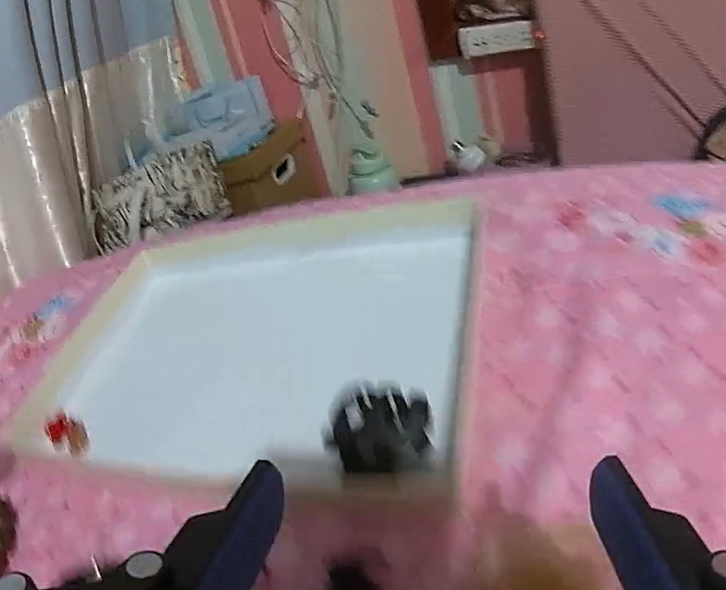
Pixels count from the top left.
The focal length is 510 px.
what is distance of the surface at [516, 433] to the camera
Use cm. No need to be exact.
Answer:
23 centimeters.
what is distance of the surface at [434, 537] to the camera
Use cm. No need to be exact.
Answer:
20 centimeters.
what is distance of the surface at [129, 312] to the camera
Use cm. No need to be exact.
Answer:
44 centimeters.
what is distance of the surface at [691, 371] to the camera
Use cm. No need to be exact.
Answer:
22 centimeters.
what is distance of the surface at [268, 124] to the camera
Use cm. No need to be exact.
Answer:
106 centimeters.
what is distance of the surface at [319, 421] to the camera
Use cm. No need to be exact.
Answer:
27 centimeters.
